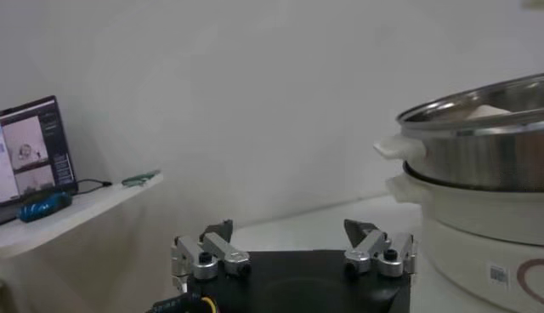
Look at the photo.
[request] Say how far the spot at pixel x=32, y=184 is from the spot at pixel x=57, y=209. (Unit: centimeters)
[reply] 34.4
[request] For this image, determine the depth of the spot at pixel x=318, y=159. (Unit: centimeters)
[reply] 70.9
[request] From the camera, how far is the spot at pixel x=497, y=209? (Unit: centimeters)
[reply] 27.1
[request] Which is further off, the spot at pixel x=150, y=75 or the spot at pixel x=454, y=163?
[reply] spot at pixel x=150, y=75
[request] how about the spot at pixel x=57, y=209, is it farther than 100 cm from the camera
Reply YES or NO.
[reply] NO
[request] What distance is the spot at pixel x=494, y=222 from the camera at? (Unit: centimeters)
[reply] 27.8
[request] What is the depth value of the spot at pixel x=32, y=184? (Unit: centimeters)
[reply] 72.7
